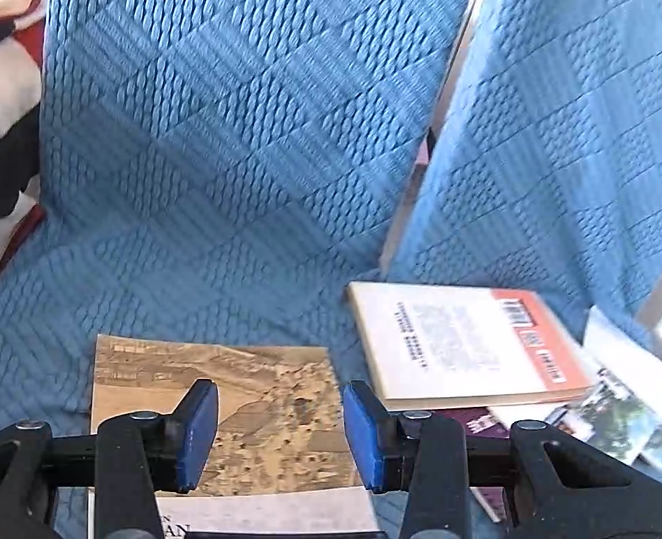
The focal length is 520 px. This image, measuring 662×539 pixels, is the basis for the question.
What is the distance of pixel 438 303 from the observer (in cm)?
49.9

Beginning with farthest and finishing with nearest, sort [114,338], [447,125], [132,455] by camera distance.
[447,125] > [114,338] > [132,455]

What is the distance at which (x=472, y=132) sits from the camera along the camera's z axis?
1.421 feet

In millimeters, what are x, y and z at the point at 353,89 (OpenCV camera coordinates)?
(22, -158, 439)

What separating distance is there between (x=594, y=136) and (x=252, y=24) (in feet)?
1.092

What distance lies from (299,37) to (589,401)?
1.434 feet

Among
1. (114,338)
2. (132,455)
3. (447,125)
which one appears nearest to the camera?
(132,455)

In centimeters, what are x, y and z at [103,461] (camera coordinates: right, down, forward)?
(-3.7, 3.2, 7.7)

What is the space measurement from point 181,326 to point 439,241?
0.833 feet

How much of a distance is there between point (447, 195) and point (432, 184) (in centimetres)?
1.7

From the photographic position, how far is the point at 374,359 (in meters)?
0.424

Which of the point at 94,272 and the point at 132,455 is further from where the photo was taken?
the point at 94,272

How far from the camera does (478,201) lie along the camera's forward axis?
1.577 ft

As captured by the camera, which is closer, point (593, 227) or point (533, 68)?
point (533, 68)

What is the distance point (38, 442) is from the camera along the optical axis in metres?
0.081

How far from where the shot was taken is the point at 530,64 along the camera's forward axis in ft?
1.323

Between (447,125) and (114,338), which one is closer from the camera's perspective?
(114,338)

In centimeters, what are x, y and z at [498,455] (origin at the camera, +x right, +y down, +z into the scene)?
(3.3, 3.5, 9.2)

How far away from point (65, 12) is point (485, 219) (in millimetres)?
432

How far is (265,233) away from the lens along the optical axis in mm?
514

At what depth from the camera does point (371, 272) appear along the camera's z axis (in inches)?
21.16

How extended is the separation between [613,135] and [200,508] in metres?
0.482

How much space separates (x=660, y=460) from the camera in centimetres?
44.4
